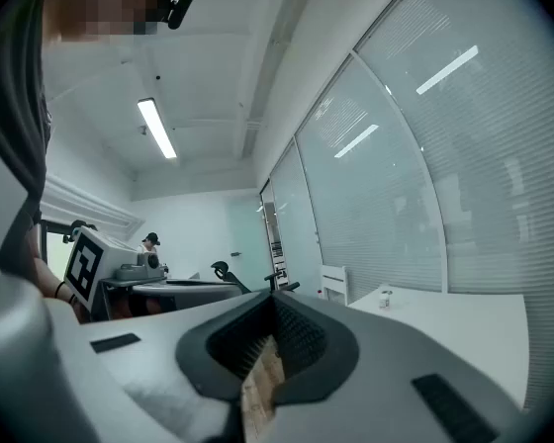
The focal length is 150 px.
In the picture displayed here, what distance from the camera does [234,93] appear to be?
1.945 meters

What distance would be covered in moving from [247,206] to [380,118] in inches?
119.80

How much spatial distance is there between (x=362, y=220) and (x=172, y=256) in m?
3.349

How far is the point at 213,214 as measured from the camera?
3.154 metres

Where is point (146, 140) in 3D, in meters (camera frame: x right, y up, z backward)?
(-2.619, 1.590, -2.187)

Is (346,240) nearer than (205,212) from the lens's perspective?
Yes

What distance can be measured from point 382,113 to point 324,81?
685mm

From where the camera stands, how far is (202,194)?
3184 mm

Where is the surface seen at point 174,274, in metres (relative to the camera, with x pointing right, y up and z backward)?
(-2.092, -1.109, -2.648)

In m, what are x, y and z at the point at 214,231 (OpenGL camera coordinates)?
(-1.346, -0.232, -3.069)

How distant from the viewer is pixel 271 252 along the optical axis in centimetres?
330.7

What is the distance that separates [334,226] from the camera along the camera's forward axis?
48.99 inches

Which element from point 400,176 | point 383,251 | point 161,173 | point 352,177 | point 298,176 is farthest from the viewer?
point 161,173

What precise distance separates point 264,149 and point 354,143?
83.94 inches

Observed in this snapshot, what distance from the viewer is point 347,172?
40.45 inches

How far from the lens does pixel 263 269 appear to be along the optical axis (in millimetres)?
3182

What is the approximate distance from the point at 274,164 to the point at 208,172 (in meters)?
1.959

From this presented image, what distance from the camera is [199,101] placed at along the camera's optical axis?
1.884 metres

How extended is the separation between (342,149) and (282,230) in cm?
158.6

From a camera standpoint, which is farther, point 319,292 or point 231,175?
point 231,175

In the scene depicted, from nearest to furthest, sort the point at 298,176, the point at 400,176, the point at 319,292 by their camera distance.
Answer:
the point at 400,176 < the point at 319,292 < the point at 298,176

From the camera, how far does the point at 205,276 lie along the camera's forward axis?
2814mm

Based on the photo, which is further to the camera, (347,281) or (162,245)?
(162,245)
